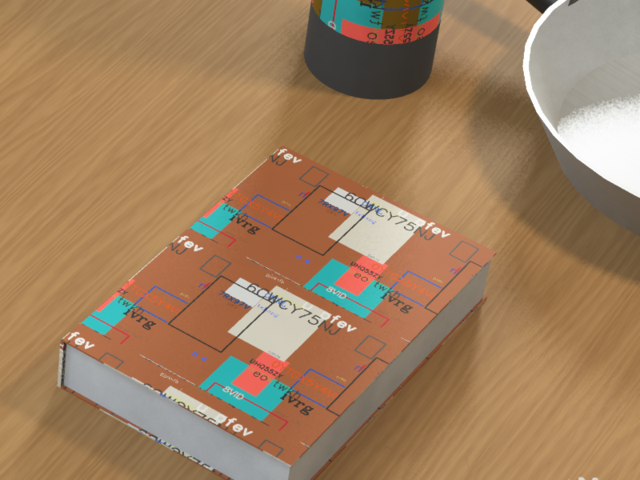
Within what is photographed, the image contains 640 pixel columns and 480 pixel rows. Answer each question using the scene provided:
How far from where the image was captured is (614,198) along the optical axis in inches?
54.72

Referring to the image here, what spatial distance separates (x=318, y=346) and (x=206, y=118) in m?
0.225

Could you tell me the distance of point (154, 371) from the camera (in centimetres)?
124.2

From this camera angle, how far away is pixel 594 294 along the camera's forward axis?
4.502 feet

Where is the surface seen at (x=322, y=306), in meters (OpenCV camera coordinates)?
(0.001, 0.034, 1.291)

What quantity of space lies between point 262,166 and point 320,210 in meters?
0.045

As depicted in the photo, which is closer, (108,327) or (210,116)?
(108,327)

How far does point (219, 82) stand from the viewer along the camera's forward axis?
4.833 feet

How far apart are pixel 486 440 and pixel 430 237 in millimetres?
122

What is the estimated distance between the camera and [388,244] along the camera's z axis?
4.374 ft

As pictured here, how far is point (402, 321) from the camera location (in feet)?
4.231

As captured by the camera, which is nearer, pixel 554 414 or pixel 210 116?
pixel 554 414

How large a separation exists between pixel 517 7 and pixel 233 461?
447 mm

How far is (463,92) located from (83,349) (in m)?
0.345

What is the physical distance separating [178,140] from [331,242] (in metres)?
0.143

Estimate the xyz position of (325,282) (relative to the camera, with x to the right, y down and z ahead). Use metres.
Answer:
(0.003, 0.022, 1.305)

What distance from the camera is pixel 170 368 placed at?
1245 millimetres

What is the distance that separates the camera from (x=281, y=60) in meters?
1.496

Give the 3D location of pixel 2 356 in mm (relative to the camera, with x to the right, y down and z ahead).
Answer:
(-159, 58, 1284)

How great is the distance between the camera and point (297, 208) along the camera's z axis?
134.6cm
